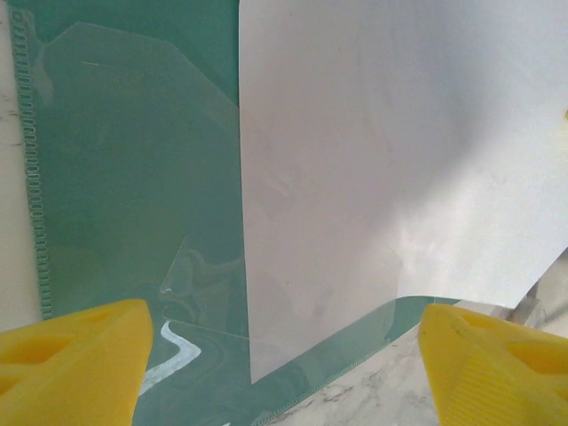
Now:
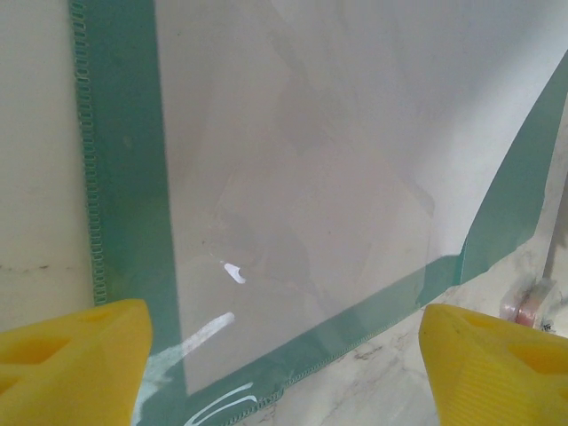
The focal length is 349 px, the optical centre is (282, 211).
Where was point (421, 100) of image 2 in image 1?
[376, 151]
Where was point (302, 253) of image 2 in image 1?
[259, 309]
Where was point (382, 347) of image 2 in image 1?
[353, 387]
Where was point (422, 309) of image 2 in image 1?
[394, 344]
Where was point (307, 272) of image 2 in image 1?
[266, 326]
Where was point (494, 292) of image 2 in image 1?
hidden
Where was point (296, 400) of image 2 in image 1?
out of view
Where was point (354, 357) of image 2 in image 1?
[323, 400]
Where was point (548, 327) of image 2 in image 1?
hidden
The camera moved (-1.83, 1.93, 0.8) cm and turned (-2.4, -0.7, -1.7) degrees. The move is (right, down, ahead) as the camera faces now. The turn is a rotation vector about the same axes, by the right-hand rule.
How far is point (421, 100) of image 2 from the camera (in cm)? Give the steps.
Match in image 1: (376, 151)
Lens distortion: small
With the camera's turn undone = (376, 151) rotated by (2.4, 0.7, 1.7) degrees = (383, 139)
Disparity in y = 139 − 100 = 39 px
Pixels from centre = 139 − 211 = -72 px
Depth = (focal length × move down − pixels from centre × move ahead) / disparity = (349 × 1.93 − (-72) × 0.8) / 39 = (673.57 − (-57.6)) / 39 = 731.17 / 39 = 18.7 cm
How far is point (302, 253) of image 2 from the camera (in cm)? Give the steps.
Match in image 1: (259, 309)
Lens distortion: small
With the camera's turn undone = (259, 309) rotated by (2.4, 0.7, 1.7) degrees = (261, 293)
Disparity in x = 261 − 302 = -41 px
Pixels from centre = 261 − 282 = -21 px
Depth = (focal length × move right − pixels from centre × move ahead) / disparity = (349 × (-1.83) − (-21) × 0.8) / (-41) = (-638.67 − (-16.8)) / (-41) = -621.87 / (-41) = 15.2 cm
